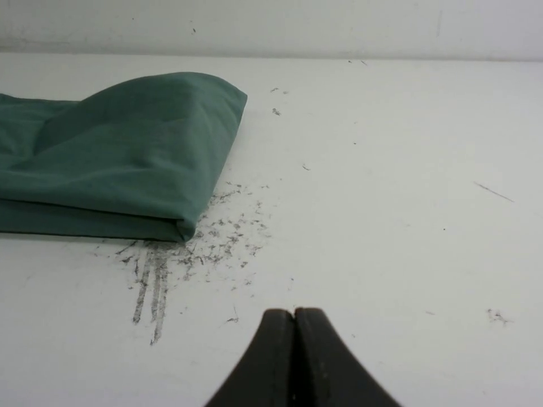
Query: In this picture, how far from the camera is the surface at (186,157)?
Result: 40.2 centimeters, roughly.
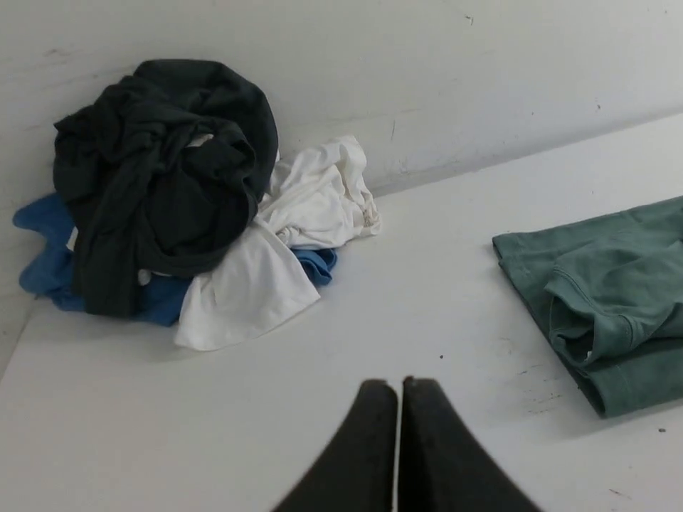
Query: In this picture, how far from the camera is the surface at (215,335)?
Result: 62.5 centimeters, roughly.
